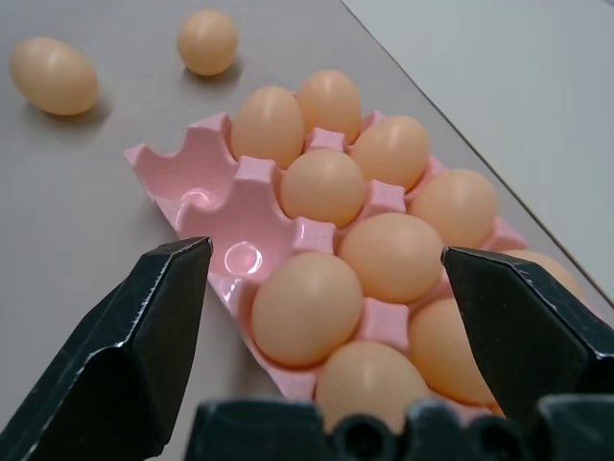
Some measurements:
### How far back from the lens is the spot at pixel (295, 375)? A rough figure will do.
approximately 13 cm

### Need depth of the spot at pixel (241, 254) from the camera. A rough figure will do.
approximately 18 cm

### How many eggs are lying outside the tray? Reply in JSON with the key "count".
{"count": 2}

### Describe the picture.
A robot gripper with dark jaws is over a pink egg tray filled with light brown eggs, with more eggs lying on the grey surface beside it.

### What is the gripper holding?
The gripper's jaws are open and it doesn't appear to be holding anything.

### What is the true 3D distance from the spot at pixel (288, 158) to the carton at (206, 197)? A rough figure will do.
approximately 5 cm

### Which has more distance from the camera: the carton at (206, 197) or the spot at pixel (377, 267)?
the carton at (206, 197)

